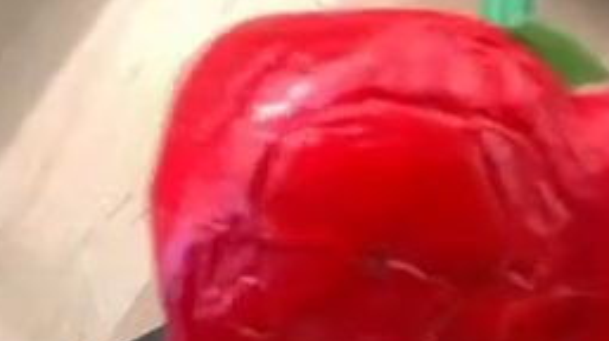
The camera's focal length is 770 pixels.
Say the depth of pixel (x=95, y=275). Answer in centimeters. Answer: 12.0 cm
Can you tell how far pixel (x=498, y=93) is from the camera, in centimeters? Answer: 6.4 cm
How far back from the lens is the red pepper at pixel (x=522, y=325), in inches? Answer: 2.5 in
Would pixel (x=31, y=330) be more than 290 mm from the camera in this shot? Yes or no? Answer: No
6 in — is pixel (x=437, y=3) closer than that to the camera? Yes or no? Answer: Yes
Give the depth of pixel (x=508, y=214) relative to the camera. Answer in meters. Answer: 0.064 m
